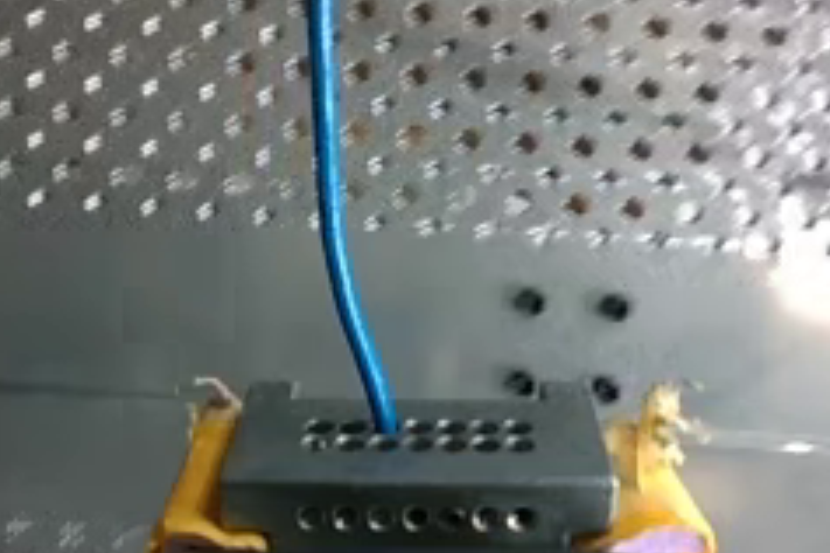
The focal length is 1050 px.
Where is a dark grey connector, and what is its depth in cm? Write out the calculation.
Position in the image: (411, 453)
Edges: (222, 467), (611, 467)
Size in the image = 611 − 222 = 389 px
True size ≈ 4.2 cm
Distance from the camera = focal length × true size ÷ size in the image = 1050 × 4.2 ÷ 389 = 11.3 cm
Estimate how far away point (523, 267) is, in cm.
37.5
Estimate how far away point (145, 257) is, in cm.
37.7
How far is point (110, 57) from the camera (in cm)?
36.3
